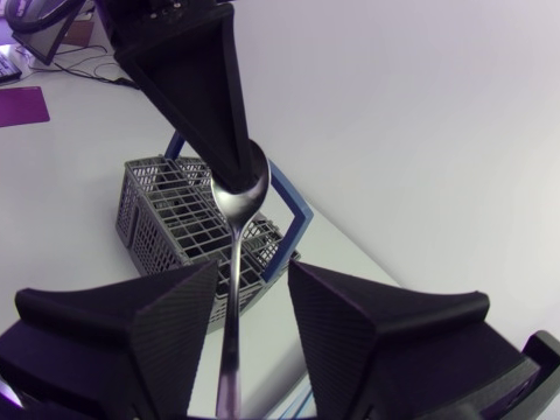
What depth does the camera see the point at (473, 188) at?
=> About 0.531 metres.
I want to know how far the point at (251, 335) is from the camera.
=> About 0.344 metres.
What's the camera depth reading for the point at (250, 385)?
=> About 0.281 metres.
